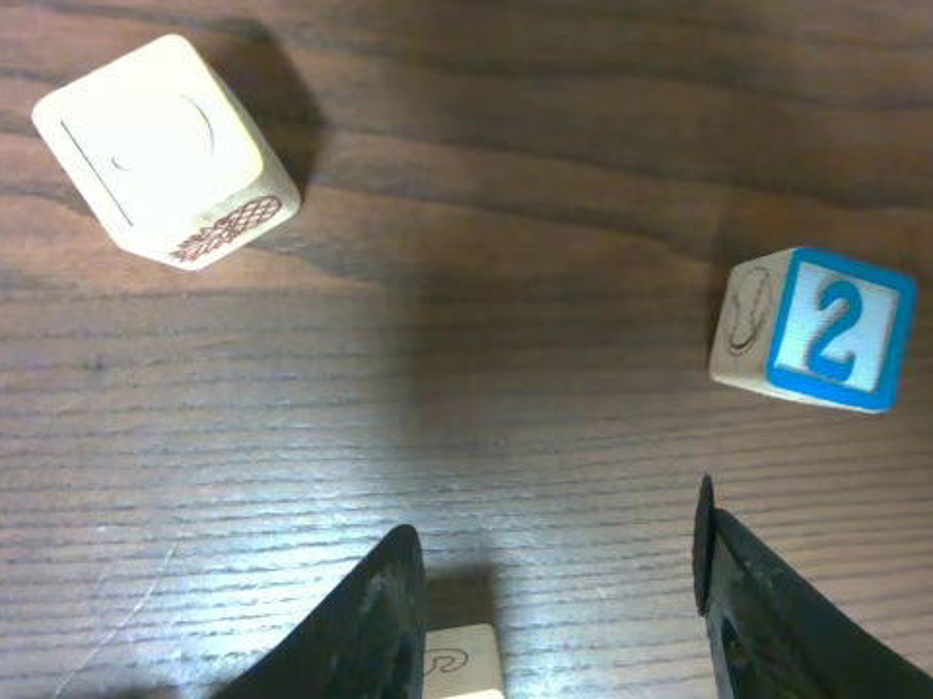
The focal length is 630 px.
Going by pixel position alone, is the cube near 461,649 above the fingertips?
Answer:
No.
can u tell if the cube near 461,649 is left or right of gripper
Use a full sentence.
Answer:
With respect to the fingers, the cube near 461,649 is located on the left.
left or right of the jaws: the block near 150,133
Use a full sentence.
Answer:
Relative to the gripper, the block near 150,133 is on the left.
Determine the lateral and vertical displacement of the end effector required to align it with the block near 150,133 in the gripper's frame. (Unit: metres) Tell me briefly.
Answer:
Move the gripper 0.070 metres left and 0.060 metres up.
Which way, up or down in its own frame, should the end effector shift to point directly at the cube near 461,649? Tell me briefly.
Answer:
Shift down.
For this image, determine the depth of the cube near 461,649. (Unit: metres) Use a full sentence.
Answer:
From the viewpoint of this photo, the cube near 461,649 is 0.141 metres away.
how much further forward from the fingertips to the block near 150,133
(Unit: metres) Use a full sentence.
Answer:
The axial distance from the jaws to the block near 150,133 is 0.044 metres.
